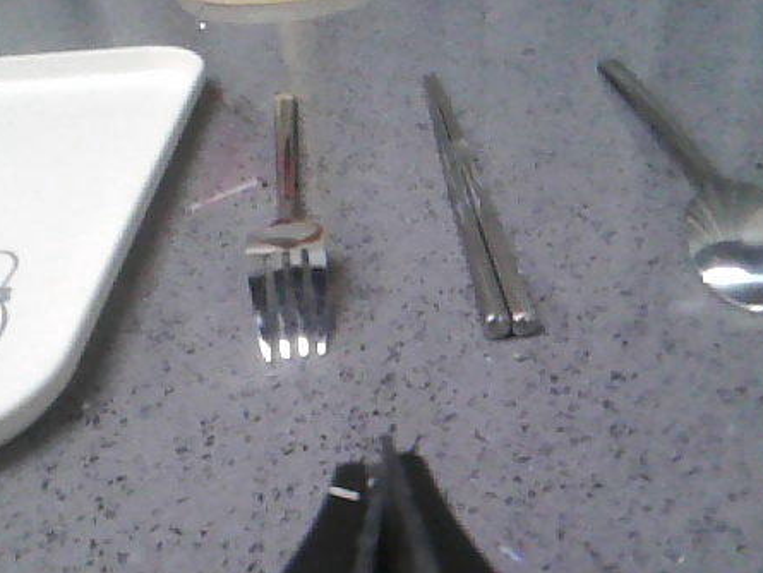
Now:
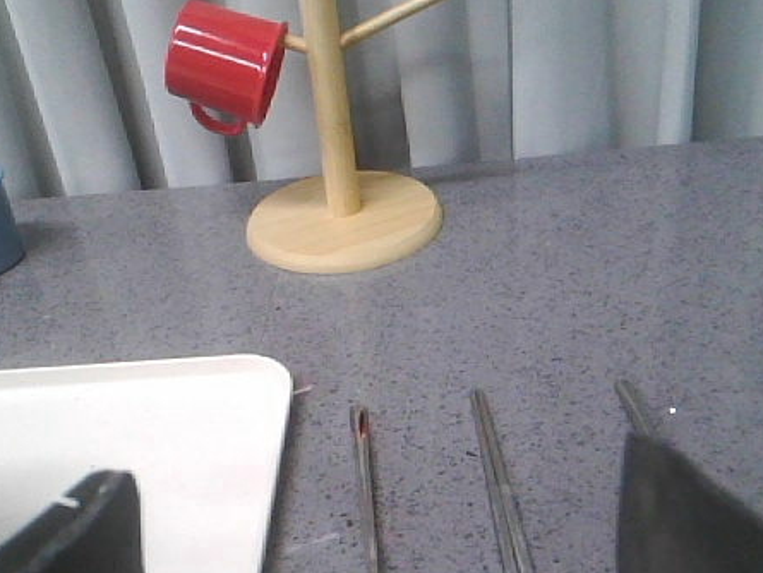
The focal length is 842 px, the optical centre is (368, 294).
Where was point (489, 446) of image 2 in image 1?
[443, 113]
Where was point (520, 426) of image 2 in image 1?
[482, 102]
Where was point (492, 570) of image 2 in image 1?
[440, 213]
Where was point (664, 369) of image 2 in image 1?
[657, 52]
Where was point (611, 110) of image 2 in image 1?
out of view
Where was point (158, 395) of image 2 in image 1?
[44, 96]
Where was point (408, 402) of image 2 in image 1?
[348, 90]
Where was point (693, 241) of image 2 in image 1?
out of view
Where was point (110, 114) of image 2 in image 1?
out of view
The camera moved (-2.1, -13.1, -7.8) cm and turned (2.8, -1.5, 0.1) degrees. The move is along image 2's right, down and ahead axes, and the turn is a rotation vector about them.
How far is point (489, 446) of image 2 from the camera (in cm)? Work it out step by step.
Match in image 1: (443, 113)
Lens distortion: small
Without the rotation = (443, 113) rotated by (-2.8, 1.5, -0.1) degrees = (464, 155)
Parallax in y = 155 - 446 = -291 px
Pixels from centre = 155 - 294 = -139 px
Depth = (focal length × move down - pixels from centre × move ahead) / parallax = (842 × (-13.1) - (-139) × (-7.8)) / (-291) = (-11030.2 - 1084.2) / (-291) = -12114.4 / (-291) = 41.6 cm
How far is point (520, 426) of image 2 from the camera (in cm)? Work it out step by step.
Match in image 1: (482, 102)
Lens distortion: small
Without the rotation = (482, 102) rotated by (-2.8, 1.5, -0.1) degrees = (503, 144)
Parallax in y = 144 - 426 = -282 px
Pixels from centre = 144 - 294 = -150 px
Depth = (focal length × move down - pixels from centre × move ahead) / parallax = (842 × (-13.1) - (-150) × (-7.8)) / (-282) = (-11030.2 - 1170) / (-282) = -12200.2 / (-282) = 43.3 cm
